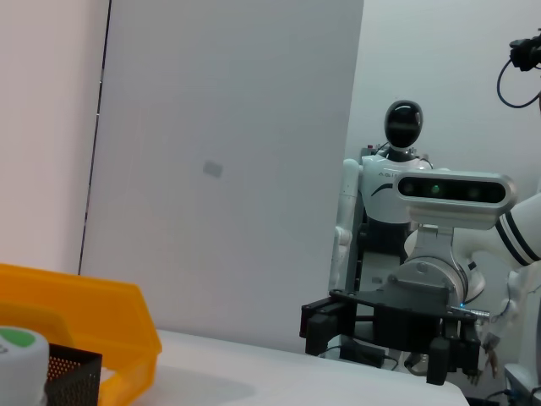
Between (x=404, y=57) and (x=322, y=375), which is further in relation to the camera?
(x=404, y=57)

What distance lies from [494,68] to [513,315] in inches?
48.71

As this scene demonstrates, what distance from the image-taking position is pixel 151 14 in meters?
0.832

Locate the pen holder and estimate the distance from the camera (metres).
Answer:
(72, 375), 0.318 metres

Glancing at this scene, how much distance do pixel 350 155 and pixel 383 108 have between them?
0.967 ft

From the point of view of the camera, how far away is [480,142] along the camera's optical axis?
2.688 metres

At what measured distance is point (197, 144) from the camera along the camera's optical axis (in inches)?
32.43

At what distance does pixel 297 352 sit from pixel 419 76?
7.323ft

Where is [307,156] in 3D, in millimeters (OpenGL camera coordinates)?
(66, 76, -799)

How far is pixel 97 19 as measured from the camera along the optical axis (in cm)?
82.4

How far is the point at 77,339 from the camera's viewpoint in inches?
21.17

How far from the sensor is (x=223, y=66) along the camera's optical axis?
81.6 centimetres

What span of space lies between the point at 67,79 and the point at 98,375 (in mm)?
552

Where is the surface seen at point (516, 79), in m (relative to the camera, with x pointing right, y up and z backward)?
(1.280, 0.643, -2.643)

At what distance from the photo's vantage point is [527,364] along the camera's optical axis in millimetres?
2640

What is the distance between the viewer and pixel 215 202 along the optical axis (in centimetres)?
82.0

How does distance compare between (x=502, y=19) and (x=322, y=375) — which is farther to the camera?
(x=502, y=19)

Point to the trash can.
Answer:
(94,317)

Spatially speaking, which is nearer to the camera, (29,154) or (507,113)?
(29,154)
